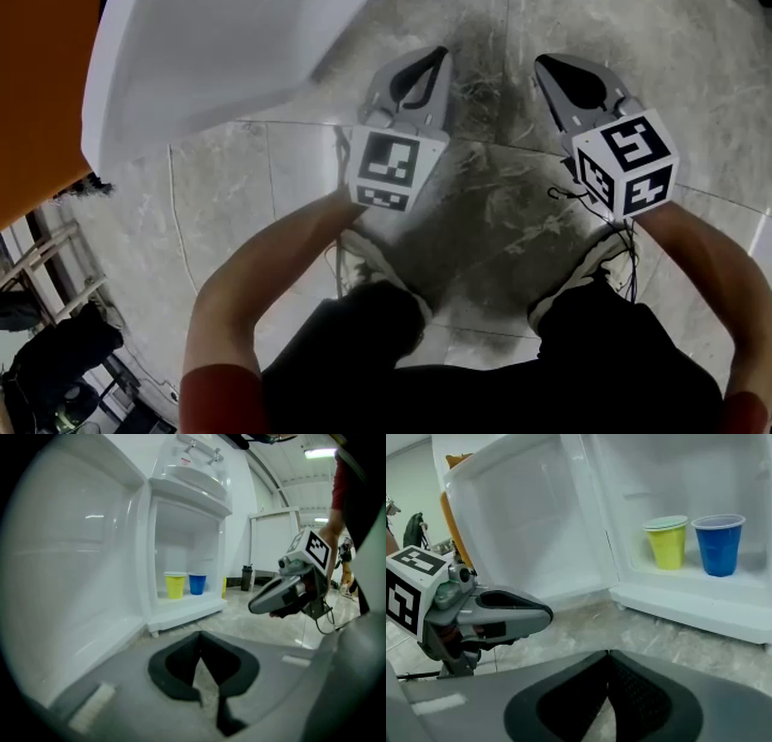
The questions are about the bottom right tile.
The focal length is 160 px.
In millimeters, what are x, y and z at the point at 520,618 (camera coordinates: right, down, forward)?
(-63, 33, 177)

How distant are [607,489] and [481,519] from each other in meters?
0.279

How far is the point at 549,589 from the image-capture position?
0.379 m

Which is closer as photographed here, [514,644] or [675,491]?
[675,491]

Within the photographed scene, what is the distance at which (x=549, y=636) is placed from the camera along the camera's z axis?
344mm

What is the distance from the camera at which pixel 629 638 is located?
10.18 inches

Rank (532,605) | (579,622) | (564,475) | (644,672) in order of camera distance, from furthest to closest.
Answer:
(579,622) → (564,475) → (532,605) → (644,672)

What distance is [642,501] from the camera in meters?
0.279

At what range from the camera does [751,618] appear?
13.2cm

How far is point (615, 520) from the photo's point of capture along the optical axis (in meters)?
0.266

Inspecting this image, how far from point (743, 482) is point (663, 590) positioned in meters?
0.256

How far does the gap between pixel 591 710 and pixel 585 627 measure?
0.238 meters

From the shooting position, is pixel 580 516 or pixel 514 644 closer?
pixel 580 516

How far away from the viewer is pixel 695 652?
181mm

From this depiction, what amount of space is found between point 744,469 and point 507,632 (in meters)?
0.440

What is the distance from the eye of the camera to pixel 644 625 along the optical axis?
10.66 inches

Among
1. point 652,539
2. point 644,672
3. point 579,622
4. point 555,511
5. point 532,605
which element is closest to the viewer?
point 644,672

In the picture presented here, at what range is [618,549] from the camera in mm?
289

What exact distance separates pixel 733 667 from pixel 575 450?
1.308 feet

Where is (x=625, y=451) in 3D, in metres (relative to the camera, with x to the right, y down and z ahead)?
(0.079, -0.265, 0.242)

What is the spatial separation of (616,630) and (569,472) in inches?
12.20

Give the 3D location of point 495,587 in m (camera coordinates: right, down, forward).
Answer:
(-0.117, 0.001, 0.223)

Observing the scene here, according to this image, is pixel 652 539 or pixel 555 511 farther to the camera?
pixel 555 511
